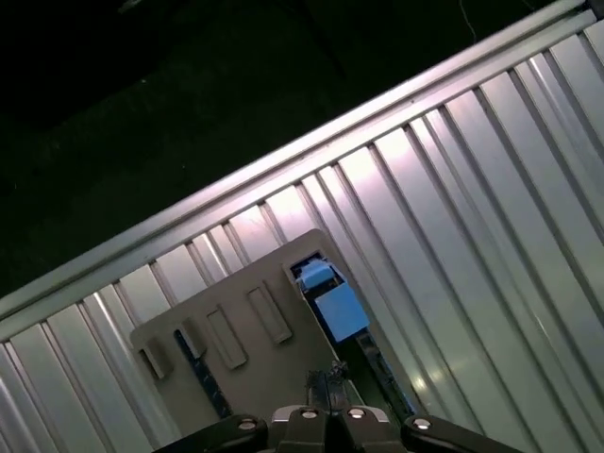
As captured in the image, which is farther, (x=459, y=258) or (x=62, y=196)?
(x=62, y=196)

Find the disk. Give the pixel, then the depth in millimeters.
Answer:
[332,304], 199 millimeters

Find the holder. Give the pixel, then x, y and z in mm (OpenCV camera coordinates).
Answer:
(237, 344), at (-59, 104, 339)

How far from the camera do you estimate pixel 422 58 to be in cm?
119.6

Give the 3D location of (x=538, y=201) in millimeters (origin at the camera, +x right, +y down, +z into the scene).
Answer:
(231, -28, 361)

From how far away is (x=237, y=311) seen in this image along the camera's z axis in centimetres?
34.6

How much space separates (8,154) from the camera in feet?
3.840

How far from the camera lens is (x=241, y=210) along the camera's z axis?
35.9cm

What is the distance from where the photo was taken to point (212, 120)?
3.886ft

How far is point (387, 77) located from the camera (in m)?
1.191

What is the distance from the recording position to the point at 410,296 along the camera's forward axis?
0.359 metres

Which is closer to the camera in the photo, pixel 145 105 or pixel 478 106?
pixel 478 106

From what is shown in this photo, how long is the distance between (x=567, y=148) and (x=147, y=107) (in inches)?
45.57

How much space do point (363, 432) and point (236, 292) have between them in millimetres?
257

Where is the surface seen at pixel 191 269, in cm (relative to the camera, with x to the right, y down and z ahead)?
(-10.6, 3.7, 35.6)

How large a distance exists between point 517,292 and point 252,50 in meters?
1.111

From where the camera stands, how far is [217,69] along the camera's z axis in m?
1.188

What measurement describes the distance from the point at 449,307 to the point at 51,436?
0.398 metres
